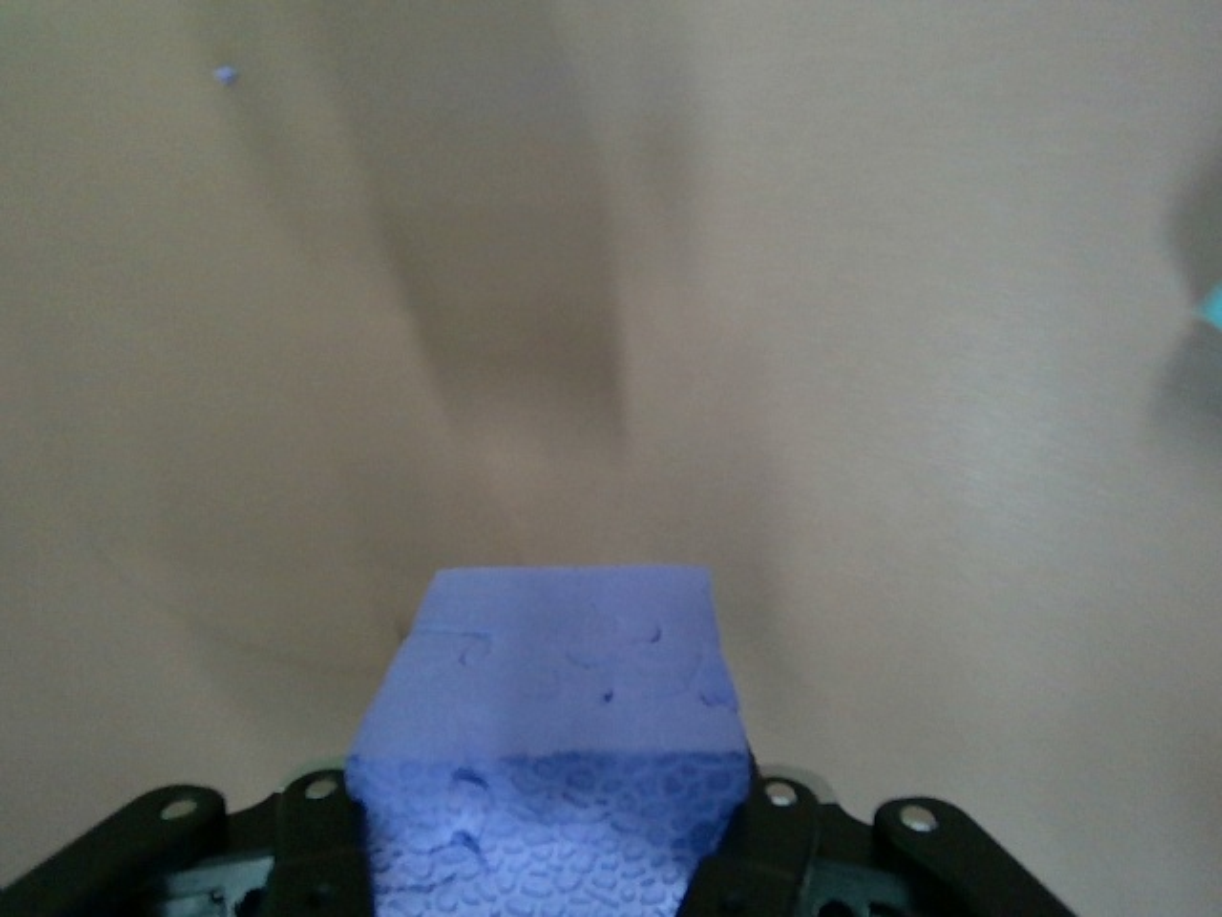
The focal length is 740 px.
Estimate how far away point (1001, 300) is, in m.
0.220
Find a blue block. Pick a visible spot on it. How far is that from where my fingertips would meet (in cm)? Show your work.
Where the fingertips would meet: at (570, 746), depth ≈ 16.4 cm
Blue block: at (548, 763), depth ≈ 10.4 cm
Forward = object depth − fingertip depth = 10.4 − 16.4 = -6.0 cm
Right of the fingertips ≈ 0.1 cm
Down from the fingertips ≈ -2.0 cm
Straight-line distance = √(forward² + right² + down²) = √((-6.0)² + 0.1² + (-2.0)²) = 6.3 cm
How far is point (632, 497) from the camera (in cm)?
27.1
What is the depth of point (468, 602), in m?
0.145
